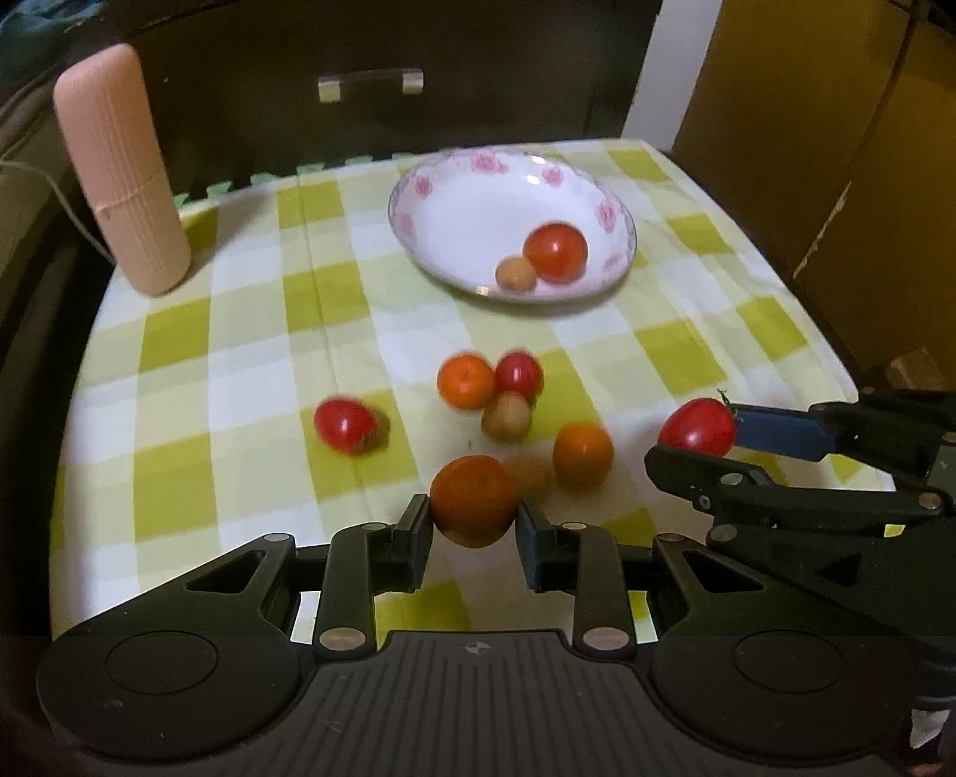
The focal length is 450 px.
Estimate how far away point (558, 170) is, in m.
0.337
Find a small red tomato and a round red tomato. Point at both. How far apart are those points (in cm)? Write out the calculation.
Small red tomato: pixel (519, 373), depth ≈ 24.0 cm
Round red tomato: pixel (346, 424), depth ≈ 20.7 cm
Gap across the image ≈ 8.9 cm
Depth gap = 24.0 − 20.7 = 3.3 cm
Distance = √(gap across the image² + depth gap²) = √(8.9² + 3.3²) = 9.5 cm
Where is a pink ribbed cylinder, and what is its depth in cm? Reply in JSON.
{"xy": [137, 179], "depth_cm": 18.6}
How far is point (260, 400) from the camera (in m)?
0.235
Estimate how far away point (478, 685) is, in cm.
5.1
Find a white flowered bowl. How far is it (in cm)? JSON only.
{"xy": [466, 208], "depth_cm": 32.7}
